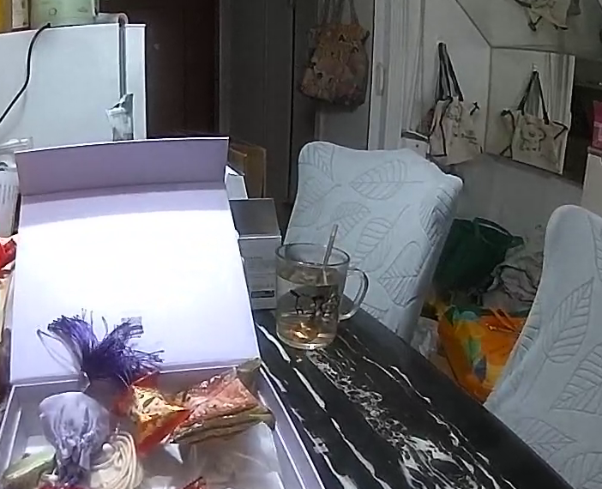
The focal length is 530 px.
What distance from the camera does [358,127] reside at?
2.366m

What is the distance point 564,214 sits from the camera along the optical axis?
2.353ft

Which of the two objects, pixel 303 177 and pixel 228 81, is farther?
pixel 228 81

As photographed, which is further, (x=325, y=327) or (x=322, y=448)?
(x=325, y=327)

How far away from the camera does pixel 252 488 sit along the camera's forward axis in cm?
37.1

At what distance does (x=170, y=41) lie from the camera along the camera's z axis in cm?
372.9

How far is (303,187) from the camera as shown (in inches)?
44.22

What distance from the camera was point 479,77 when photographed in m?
2.320

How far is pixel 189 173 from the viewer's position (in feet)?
1.843

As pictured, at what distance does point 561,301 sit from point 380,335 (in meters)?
0.284

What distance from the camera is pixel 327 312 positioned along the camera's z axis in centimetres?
60.1

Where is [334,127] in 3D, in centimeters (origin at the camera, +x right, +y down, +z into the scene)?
(17.4, -59.2, 260.8)

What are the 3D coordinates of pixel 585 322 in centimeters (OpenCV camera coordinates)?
(40.4, 8.4, 66.4)

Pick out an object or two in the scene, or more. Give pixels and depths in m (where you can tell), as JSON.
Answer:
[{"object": "glass mug", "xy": [311, 298]}, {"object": "tabletop", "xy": [393, 456], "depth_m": 0.433}, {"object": "lavender cloth pouch", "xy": [75, 431], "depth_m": 0.349}, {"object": "purple tasselled sachet", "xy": [101, 353], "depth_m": 0.404}]

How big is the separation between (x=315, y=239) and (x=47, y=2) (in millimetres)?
777

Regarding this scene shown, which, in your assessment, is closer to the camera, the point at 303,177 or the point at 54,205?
the point at 54,205

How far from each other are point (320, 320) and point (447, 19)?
2.030 m

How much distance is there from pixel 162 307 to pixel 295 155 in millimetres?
2962
